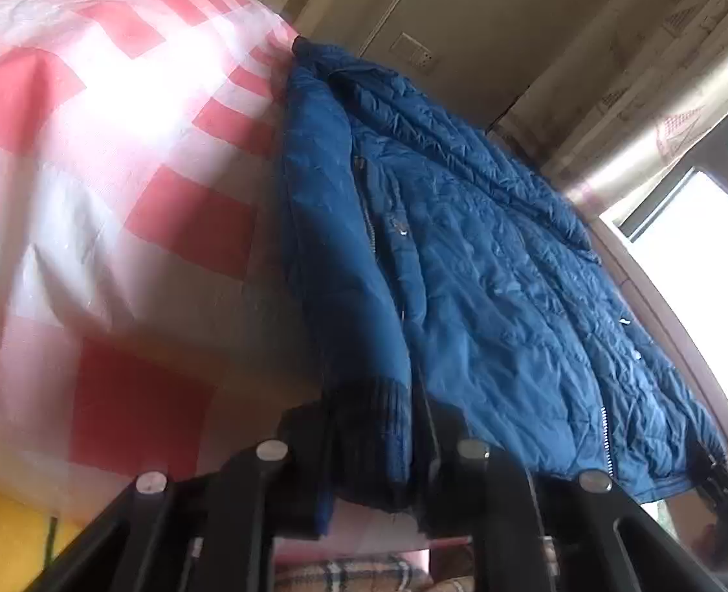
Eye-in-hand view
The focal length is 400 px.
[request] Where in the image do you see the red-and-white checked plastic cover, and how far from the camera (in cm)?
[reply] [52, 174], 11.6 centimeters
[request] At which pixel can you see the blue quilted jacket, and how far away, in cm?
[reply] [472, 265], 26.0 centimeters
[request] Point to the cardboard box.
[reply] not in frame
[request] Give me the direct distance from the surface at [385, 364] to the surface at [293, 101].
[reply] about 26.9 centimeters
